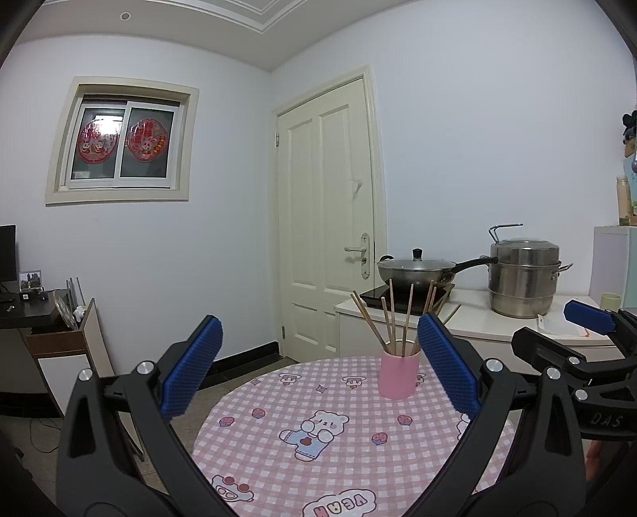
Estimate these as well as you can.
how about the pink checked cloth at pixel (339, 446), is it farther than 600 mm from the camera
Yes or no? No.
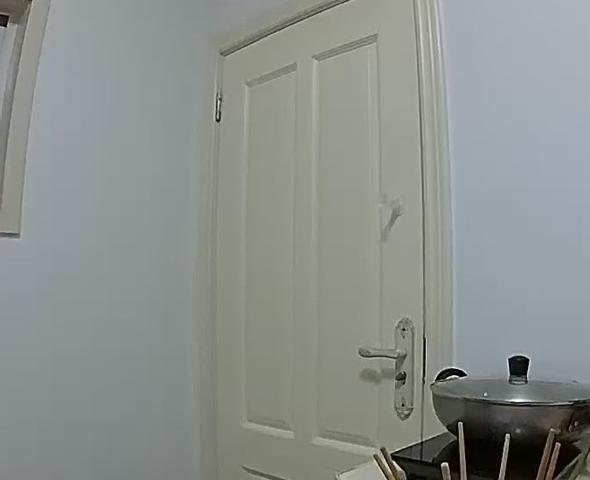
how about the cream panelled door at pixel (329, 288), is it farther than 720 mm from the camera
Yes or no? Yes.
